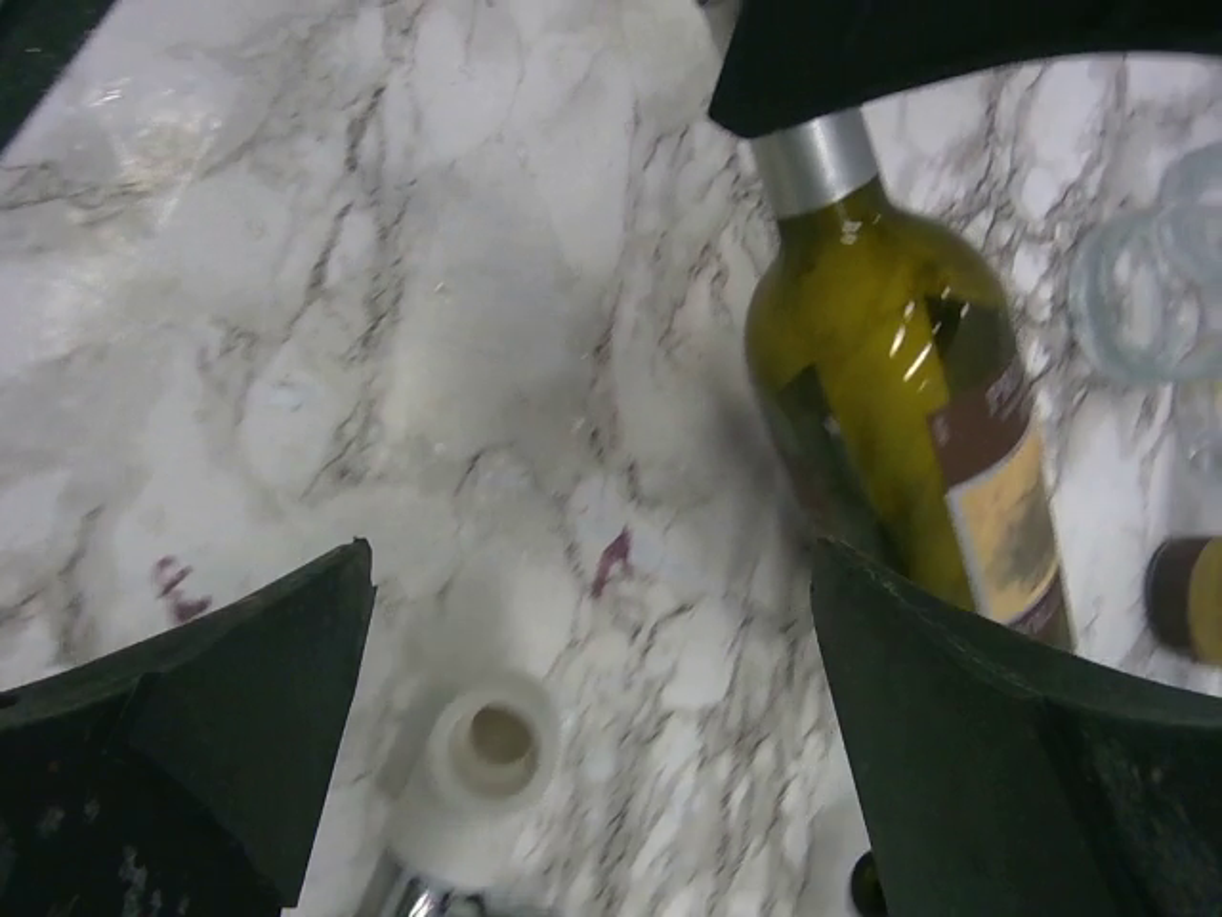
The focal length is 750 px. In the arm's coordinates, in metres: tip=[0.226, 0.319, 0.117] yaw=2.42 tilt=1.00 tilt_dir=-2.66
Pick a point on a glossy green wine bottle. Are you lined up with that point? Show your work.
Glossy green wine bottle: pixel (888, 377)
Going straight down, the gripper lands at: (444, 538)
Error right in the image ~ 0.084 m
Error up in the image ~ 0.042 m
Image right, in the arm's axes = (cos(yaw), sin(yaw)) = (cos(2.42), sin(2.42)) = (-0.751, 0.661)
Image up, in the arm's axes = (-sin(yaw), cos(yaw)) = (-0.661, -0.751)
Move = error right * image right + error up * image up = 0.084 * (-0.751, 0.661) + 0.042 * (-0.661, -0.751) = (-0.091, 0.024) m
Target = tip + move = (0.226, 0.319) + (-0.091, 0.024) = (0.135, 0.343) m
Distance to move = sqrt((-0.091)**2 + 0.024**2) = 0.094 m
Lined up (within 0.02 m)? 0.094 >= 0.02, so no
